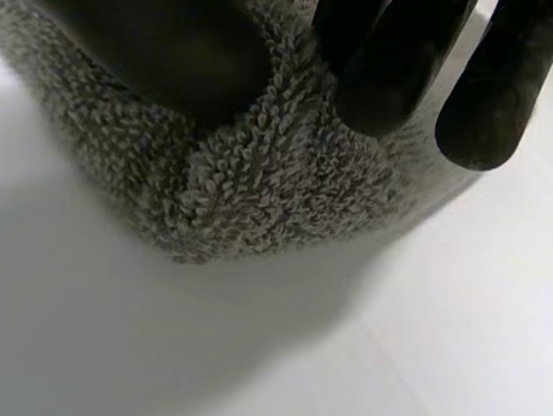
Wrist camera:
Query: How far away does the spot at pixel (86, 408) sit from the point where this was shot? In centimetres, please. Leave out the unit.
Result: 10.3
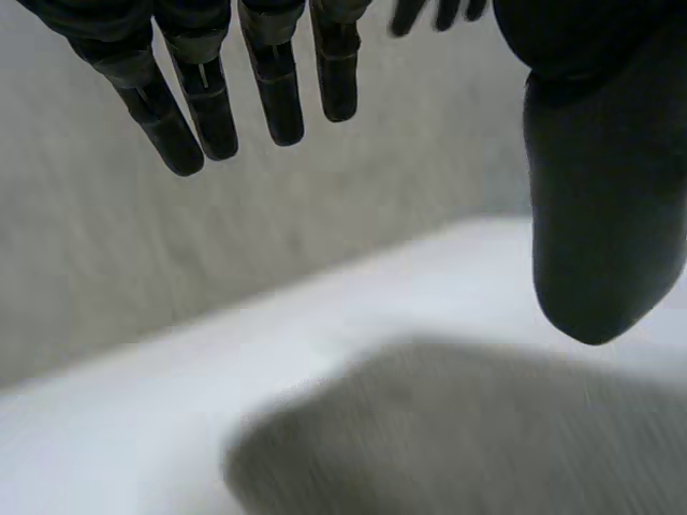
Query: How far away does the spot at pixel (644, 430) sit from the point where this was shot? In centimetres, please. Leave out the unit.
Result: 24.5
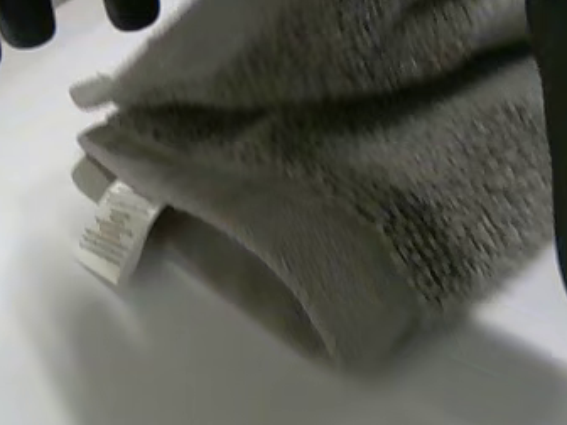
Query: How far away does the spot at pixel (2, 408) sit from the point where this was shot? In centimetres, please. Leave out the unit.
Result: 18.8
